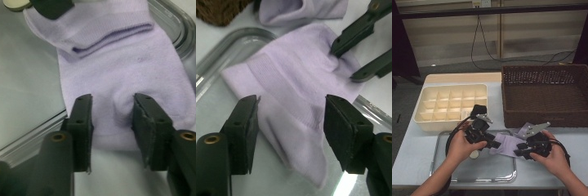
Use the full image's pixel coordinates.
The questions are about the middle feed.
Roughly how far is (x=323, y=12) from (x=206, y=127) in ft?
0.49

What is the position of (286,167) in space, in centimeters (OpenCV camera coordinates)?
(-0.6, 4.9, 12.5)

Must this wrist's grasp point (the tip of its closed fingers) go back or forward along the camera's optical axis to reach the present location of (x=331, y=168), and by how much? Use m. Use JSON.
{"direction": "forward", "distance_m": 0.025}

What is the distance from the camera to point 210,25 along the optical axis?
0.14m

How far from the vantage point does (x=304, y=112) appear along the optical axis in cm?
11.5

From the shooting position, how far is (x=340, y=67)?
0.17 m

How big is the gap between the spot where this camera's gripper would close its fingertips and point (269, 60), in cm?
3.9

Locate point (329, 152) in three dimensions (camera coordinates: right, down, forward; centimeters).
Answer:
(2.6, 4.1, 13.6)

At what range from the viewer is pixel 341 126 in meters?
0.08

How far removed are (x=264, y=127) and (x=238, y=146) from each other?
0.04 meters

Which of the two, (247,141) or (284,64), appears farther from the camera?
(284,64)

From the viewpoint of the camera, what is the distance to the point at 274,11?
0.16 meters

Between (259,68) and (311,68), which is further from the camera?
(311,68)

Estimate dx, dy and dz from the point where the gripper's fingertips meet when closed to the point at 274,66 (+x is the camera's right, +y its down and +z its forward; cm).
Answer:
(-1.1, -2.9, 0.9)

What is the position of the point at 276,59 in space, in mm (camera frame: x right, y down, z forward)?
(-13, -28, 129)

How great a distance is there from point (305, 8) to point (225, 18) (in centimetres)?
6.3

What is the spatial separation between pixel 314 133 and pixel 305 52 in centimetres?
7.3

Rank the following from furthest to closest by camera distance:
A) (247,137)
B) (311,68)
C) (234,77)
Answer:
(311,68)
(234,77)
(247,137)

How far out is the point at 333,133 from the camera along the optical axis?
3.31 inches

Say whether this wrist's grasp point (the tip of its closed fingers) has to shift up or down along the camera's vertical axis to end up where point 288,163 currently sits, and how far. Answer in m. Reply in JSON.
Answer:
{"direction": "down", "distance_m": 0.036}

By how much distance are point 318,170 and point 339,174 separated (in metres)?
0.04

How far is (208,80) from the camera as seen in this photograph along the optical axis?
0.12 meters

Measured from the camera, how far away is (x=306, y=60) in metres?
0.15

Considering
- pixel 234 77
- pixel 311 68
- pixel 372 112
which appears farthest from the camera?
pixel 372 112

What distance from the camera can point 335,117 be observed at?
0.08 m

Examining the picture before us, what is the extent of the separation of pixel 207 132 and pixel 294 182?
0.225ft

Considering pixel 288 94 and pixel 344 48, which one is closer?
pixel 288 94
